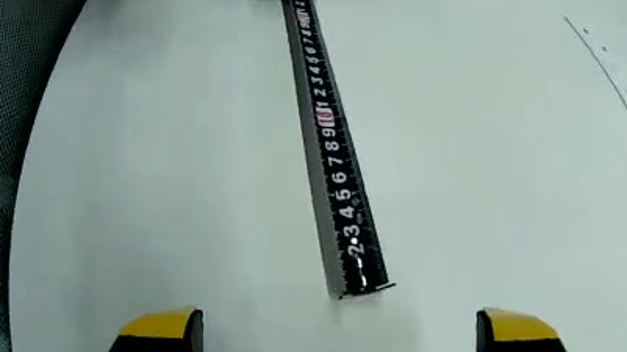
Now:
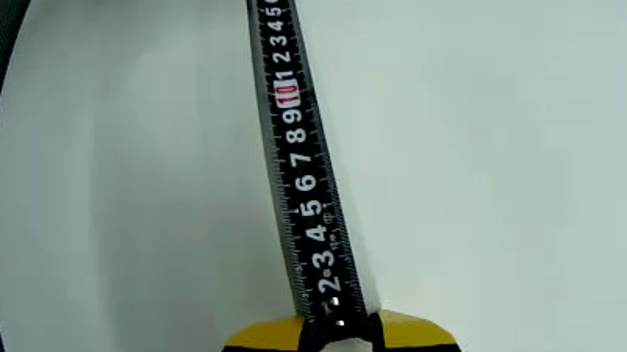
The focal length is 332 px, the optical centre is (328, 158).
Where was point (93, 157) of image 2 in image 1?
[149, 111]
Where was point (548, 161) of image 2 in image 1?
[497, 140]
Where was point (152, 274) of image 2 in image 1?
[192, 196]
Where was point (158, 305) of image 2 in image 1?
[193, 221]
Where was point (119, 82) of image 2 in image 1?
[178, 63]
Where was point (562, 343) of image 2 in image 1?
[527, 278]
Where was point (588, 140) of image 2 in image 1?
[531, 131]
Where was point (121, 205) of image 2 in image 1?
[171, 146]
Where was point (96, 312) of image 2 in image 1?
[128, 230]
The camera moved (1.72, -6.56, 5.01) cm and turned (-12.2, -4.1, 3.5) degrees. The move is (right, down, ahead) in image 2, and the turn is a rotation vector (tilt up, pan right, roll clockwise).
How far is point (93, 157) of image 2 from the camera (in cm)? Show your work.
Same point in image 1: (149, 111)
Lens distortion: too large to triangulate
Depth by eye ~ 14.5 cm
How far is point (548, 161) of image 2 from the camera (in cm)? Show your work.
Same point in image 1: (497, 140)
Lens distortion: too large to triangulate
Depth by eye ~ 14.5 cm
